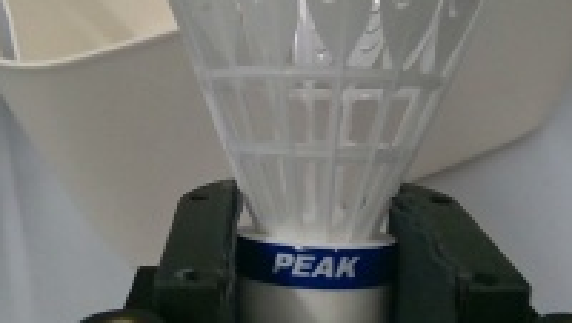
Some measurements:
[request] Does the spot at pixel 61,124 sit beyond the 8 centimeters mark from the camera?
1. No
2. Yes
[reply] 2.
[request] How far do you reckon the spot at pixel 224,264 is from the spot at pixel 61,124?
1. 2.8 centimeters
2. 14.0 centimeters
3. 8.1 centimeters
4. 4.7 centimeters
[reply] 2.
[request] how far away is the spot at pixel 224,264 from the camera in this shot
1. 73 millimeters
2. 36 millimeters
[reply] 1.
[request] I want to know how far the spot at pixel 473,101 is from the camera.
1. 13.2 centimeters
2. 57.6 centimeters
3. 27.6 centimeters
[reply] 3.
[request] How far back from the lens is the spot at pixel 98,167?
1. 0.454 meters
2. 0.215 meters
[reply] 2.
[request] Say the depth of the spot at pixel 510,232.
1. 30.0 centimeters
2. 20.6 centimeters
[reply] 1.
